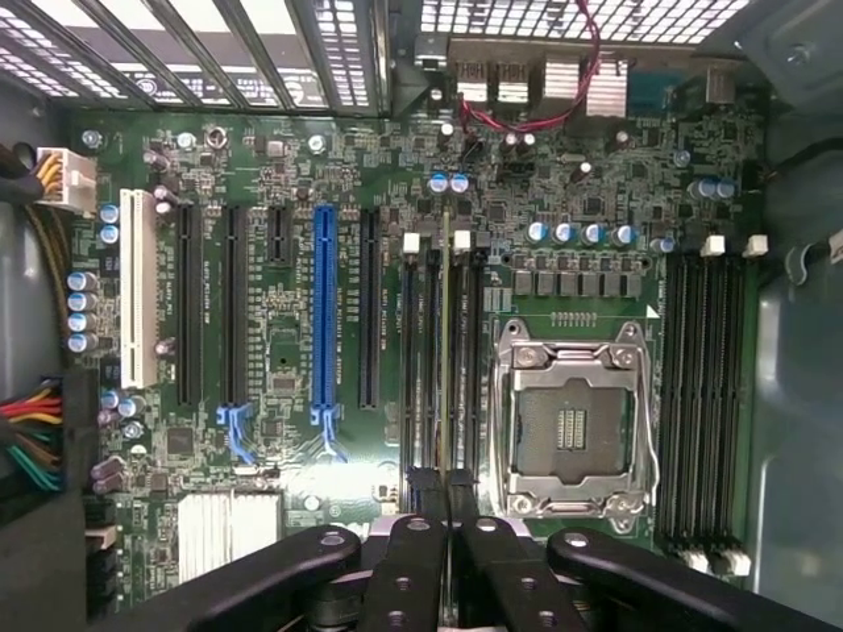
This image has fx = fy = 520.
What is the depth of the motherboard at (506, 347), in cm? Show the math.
Real size ~ 31.7 cm
Endpoints: (78, 360), (751, 341)
Size in pixels = sqrt((751 - 78)**2 + (360 - 341)**2) = 673 px
Distance = focal length * real size / size in pixels = 520 * 31.7 / 673 = 24.5 cm
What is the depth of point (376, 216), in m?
0.229
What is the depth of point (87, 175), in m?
0.225
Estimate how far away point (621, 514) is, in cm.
24.6
